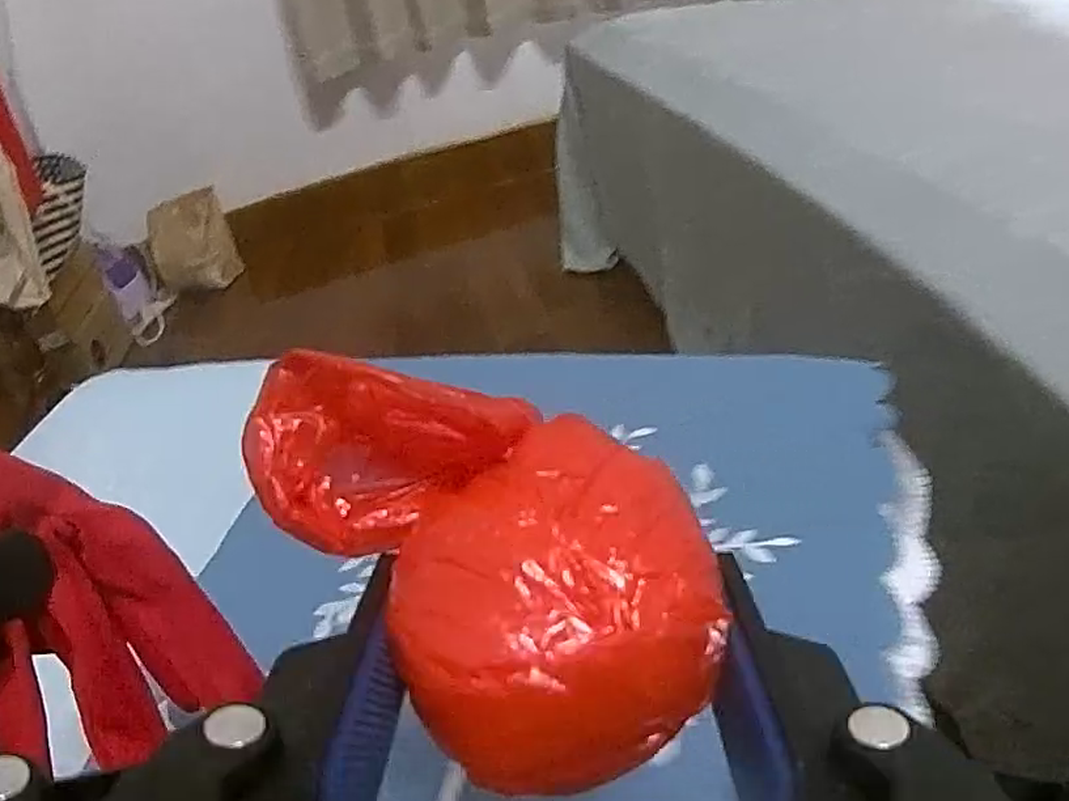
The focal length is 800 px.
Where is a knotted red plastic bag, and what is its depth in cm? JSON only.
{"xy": [558, 619], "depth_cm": 9.3}
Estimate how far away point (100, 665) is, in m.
0.156
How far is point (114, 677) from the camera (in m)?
0.157
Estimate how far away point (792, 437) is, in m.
0.374
